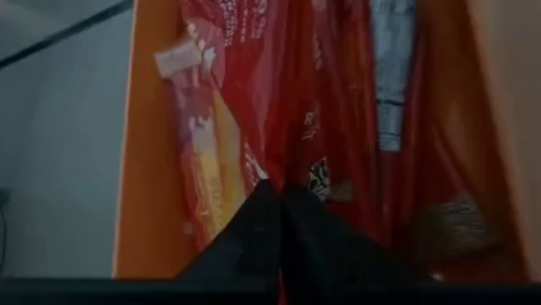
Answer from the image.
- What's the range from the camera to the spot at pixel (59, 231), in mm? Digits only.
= 1936
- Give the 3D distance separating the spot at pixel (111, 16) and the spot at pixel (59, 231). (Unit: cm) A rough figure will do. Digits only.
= 112
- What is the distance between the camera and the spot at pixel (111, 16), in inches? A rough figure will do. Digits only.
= 83
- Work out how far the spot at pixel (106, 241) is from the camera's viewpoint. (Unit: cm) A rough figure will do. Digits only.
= 173
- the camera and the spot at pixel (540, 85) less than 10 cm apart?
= No
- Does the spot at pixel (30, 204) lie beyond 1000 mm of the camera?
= Yes
